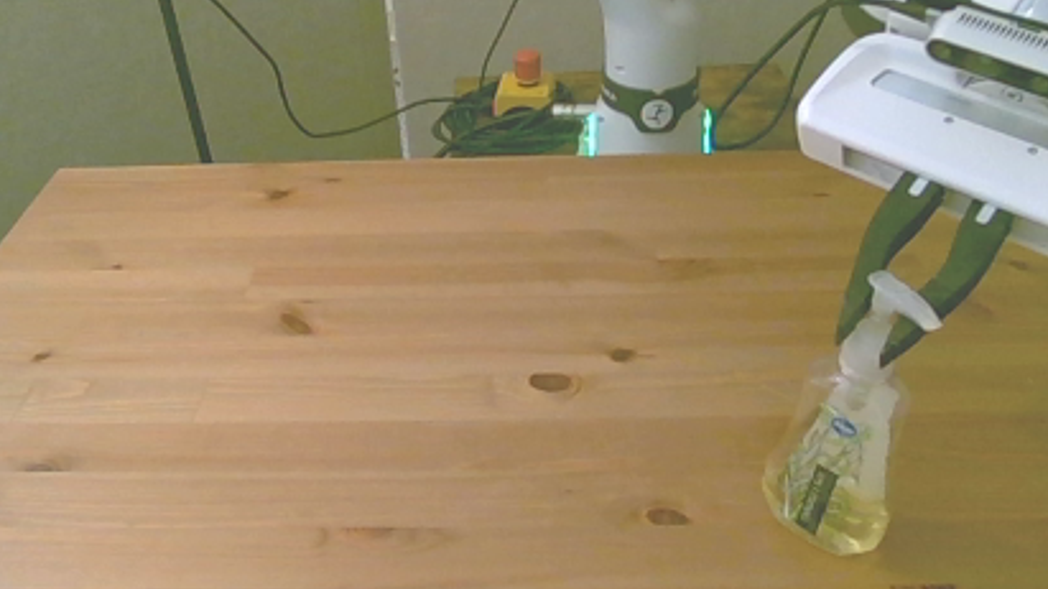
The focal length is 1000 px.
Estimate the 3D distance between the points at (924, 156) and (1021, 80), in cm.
6.2
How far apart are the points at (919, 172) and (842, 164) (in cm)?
5.1
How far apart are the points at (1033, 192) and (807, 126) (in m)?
0.12
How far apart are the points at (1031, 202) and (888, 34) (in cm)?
12.9
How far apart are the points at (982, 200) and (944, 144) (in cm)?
3.7
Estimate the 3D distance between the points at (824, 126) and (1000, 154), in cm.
9.1
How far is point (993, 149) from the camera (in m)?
0.52
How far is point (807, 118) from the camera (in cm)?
56.7
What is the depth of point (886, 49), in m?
0.57
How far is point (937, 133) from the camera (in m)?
0.54
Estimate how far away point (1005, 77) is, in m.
0.53
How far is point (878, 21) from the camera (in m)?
0.65
